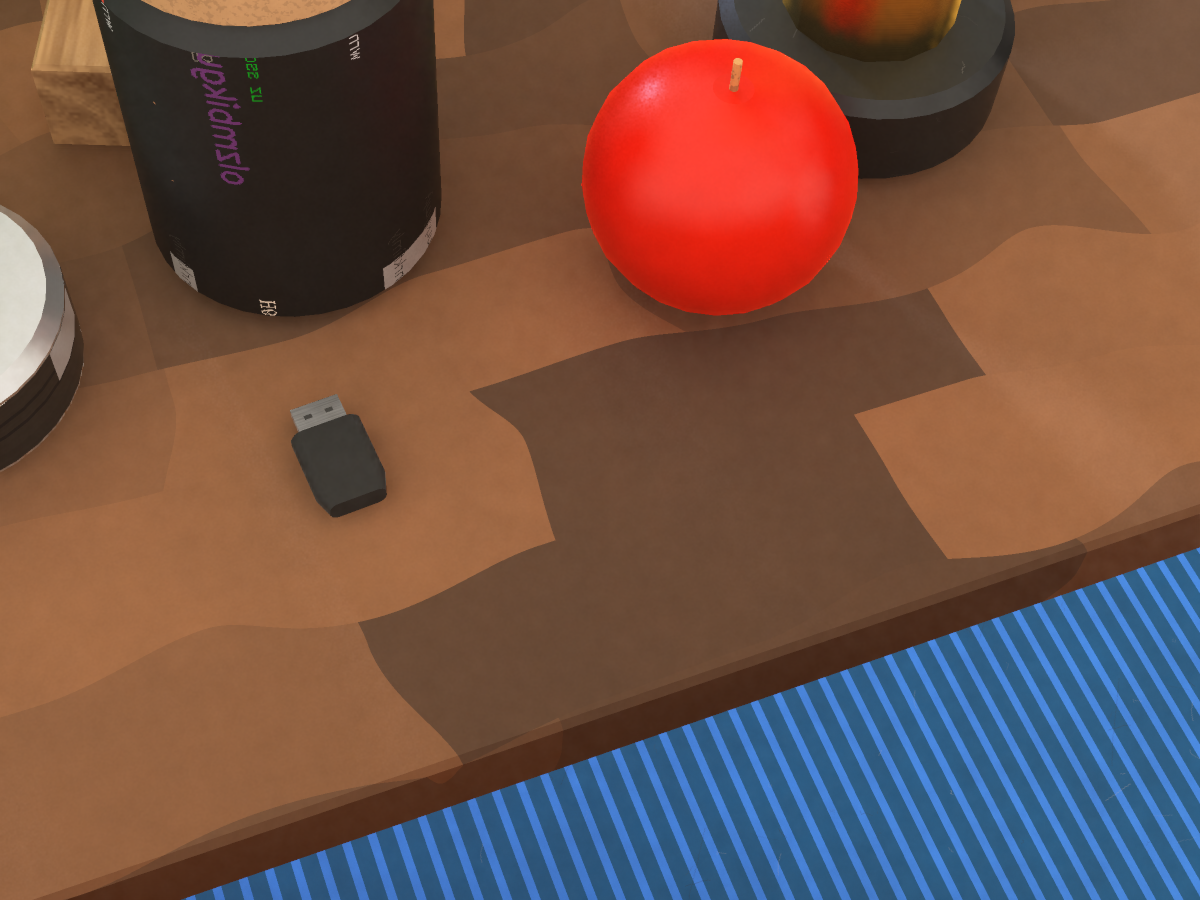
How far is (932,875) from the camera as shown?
1.352 meters

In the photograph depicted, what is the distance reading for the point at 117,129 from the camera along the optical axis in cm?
54.1

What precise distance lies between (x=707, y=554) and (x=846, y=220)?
0.334ft

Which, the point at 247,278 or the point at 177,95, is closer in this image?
the point at 177,95

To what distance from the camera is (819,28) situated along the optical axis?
0.534 metres

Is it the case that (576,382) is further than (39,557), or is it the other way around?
(576,382)

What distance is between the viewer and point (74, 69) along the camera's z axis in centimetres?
52.0

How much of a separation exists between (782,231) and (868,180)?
93 mm

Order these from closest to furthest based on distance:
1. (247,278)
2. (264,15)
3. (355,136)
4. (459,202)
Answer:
(264,15) → (355,136) → (247,278) → (459,202)

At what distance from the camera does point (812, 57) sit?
0.536m

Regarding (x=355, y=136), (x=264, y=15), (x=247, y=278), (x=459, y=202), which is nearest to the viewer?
(x=264, y=15)

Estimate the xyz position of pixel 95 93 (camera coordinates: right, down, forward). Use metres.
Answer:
(-0.152, -0.107, 0.528)

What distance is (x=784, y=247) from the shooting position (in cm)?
47.9

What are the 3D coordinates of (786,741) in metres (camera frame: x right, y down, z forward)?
(0.149, 0.233, 1.405)

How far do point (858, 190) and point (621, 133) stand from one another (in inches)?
4.16

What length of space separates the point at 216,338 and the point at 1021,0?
11.76 inches

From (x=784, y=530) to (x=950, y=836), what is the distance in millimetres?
952

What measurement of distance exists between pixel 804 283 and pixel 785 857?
0.930 m

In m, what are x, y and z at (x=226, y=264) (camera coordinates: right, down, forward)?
(-0.105, -0.052, 0.493)

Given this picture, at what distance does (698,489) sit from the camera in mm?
493

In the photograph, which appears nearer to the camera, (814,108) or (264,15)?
(264,15)

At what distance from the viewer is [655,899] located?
133.1 cm

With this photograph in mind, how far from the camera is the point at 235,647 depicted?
46.0 centimetres
